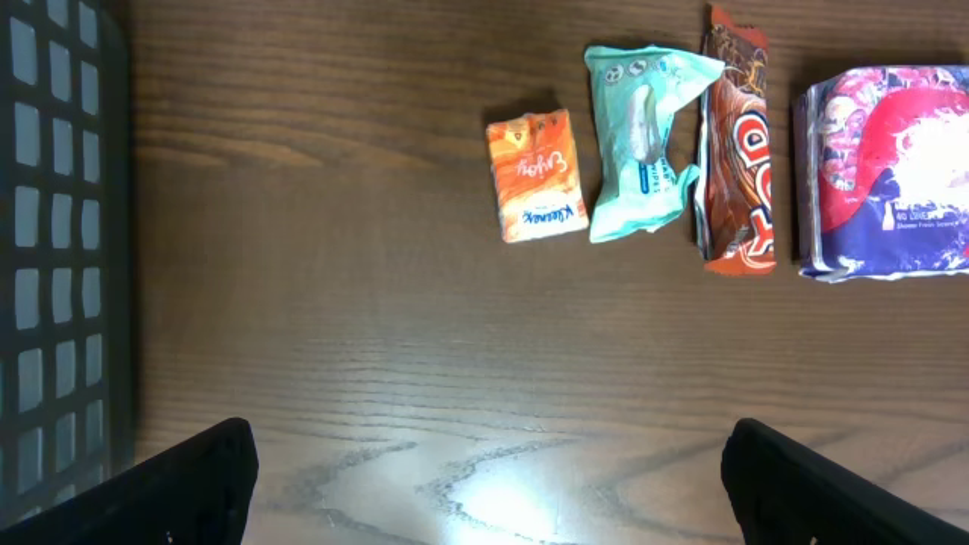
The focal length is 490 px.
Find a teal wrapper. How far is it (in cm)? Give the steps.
Position in the image: (644, 140)
Edge pixels: (655, 46), (655, 230)
Span in the image = 230 - 46 = 184 px
Actual span ≈ 11.1 cm
Depth = focal length * actual span / span in the image = 490 * 11.1 / 184 = 29.6 cm
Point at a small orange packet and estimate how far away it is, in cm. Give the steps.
Position in the image: (538, 176)
Edge pixels: (526, 114), (546, 236)
Span in the image = sqrt((546 - 526)^2 + (236 - 114)^2) = 124 px
Actual span ≈ 7.6 cm
Depth = focal length * actual span / span in the image = 490 * 7.6 / 124 = 30.0 cm
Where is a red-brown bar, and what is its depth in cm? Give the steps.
Position in the image: (738, 144)
Edge pixels: (698, 142), (768, 139)
Span in the image = sqrt((768 - 698)^2 + (142 - 139)^2) = 70 px
Actual span ≈ 4.3 cm
Depth = focal length * actual span / span in the image = 490 * 4.3 / 70 = 30.1 cm
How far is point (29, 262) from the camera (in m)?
0.218
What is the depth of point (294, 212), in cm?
31.8
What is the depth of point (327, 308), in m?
0.321
